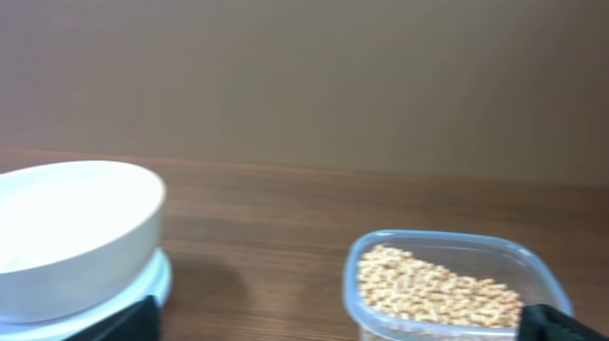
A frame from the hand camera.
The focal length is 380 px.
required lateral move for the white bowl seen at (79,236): Left.
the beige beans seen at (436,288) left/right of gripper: Right.
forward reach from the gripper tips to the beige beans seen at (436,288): 6.8 inches.
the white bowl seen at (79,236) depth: 14.3 inches.
